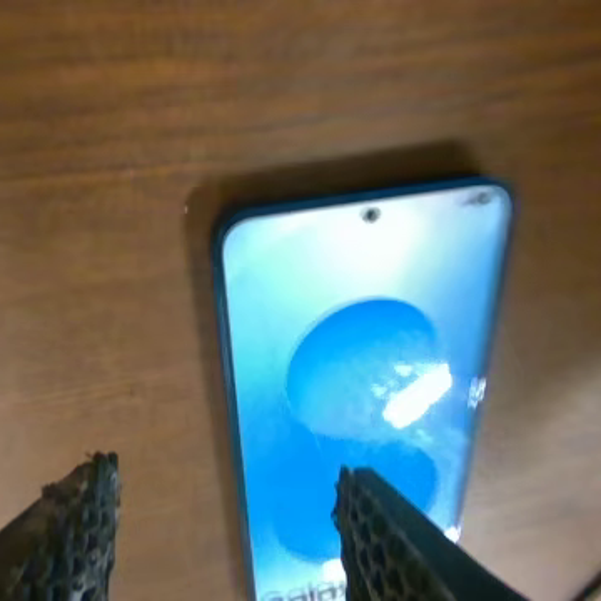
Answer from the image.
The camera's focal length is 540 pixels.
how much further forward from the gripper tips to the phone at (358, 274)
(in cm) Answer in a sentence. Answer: The axial distance from the jaws to the phone at (358, 274) is 4.3 centimeters.
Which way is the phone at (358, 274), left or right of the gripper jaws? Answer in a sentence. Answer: In the photo, the phone at (358, 274) is found to the right of the gripper.
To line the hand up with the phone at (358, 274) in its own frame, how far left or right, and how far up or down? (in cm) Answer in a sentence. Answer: It's 2.8 centimeters right and 2.3 centimeters up in the gripper's frame.
